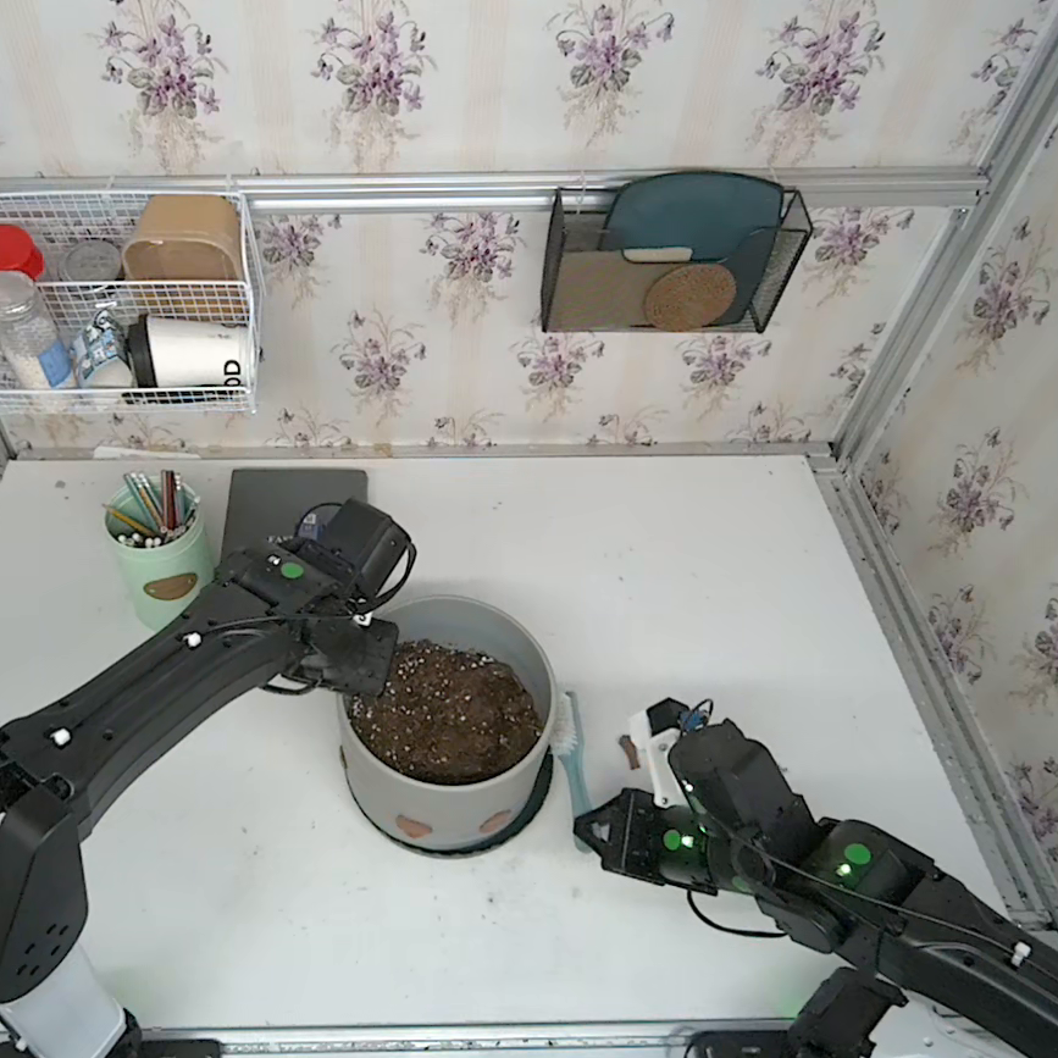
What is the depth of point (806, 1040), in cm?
67.2
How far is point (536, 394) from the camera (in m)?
1.215
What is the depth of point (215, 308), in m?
0.962
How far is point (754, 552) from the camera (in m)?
1.120
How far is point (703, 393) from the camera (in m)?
1.223
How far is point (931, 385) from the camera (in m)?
1.113
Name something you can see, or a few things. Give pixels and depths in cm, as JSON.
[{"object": "red lidded jar", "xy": [1, 245], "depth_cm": 93.8}, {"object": "clear plastic bottle", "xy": [15, 309], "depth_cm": 85.9}, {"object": "white cup black rim", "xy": [160, 353], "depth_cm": 94.9}, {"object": "dark grey book", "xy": [260, 500], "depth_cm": 113.5}, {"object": "teal plate in organizer", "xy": [707, 215], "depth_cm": 93.8}]
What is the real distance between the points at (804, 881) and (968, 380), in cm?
74.2
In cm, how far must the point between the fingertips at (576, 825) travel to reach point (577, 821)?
0.8
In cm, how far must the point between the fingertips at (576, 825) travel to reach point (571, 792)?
3.4
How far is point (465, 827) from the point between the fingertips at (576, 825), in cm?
10.0
